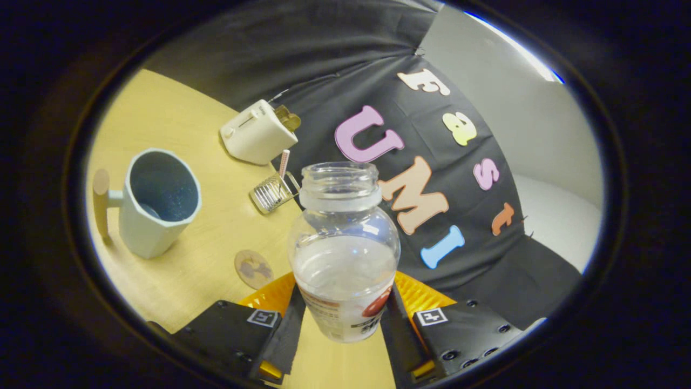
Quick one: depth of the cream toaster located at (258, 132) (centimeters)? Answer in JSON.
Answer: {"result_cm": 35.4}
How far is the small round coaster located at (253, 268) from me, looking through this camera (centimeters)? Answer in JSON.
Answer: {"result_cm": 21.9}
Checking: how far is the spot at pixel (239, 177) from my camera right now (centimeters)? Answer in JSON.
Answer: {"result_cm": 37.2}
How far is the spot at pixel (458, 164) from where the picture was taken (centimeters)? Answer in JSON.
Answer: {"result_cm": 86.5}
Say the depth of the spot at pixel (484, 126). (in centimeters) Answer in JSON.
Answer: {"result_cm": 89.6}
Depth check: which is nearer the camera, the spot at pixel (456, 170) or the spot at pixel (272, 146)? Answer in JSON.
Answer: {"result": "spot at pixel (272, 146)"}
Is the spot at pixel (307, 233) less than 20 cm from the camera? Answer in JSON.
Answer: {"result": true}
